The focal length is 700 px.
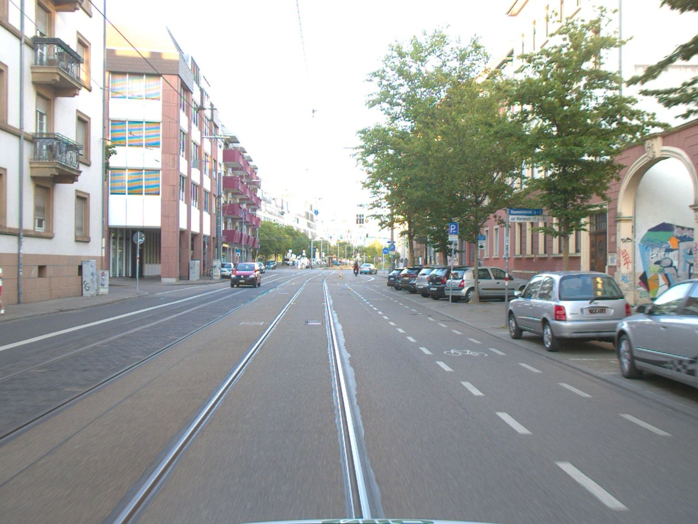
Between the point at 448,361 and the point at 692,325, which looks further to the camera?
the point at 448,361

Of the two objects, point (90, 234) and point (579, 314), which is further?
point (90, 234)

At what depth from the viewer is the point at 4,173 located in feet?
74.3

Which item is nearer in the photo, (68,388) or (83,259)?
(68,388)

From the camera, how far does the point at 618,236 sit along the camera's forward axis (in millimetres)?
25994

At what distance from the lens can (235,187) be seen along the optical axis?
76145 mm

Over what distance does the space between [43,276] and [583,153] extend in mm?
19940

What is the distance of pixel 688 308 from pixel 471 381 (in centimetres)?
281

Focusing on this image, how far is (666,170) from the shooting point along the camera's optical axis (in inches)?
1031

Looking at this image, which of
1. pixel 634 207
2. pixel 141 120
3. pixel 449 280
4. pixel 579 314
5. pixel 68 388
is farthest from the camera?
pixel 141 120

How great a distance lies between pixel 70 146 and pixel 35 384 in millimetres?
19416

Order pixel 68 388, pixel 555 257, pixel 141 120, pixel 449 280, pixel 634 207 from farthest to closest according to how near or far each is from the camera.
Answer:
1. pixel 141 120
2. pixel 555 257
3. pixel 449 280
4. pixel 634 207
5. pixel 68 388

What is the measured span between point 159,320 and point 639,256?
1752cm

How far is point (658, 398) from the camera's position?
28.3 feet

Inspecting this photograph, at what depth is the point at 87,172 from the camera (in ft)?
100

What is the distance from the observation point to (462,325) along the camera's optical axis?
62.0 feet

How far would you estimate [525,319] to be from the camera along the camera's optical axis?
14893 mm

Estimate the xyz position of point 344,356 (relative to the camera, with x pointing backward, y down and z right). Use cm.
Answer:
(-1139, 145, -8)

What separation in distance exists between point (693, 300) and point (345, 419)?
4.56m

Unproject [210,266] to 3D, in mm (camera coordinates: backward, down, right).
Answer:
(-68581, 420, -13481)

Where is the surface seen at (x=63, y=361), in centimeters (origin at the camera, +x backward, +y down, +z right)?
(-1096, 148, -446)

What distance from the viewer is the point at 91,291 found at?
30.2 meters

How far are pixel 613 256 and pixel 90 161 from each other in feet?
72.9
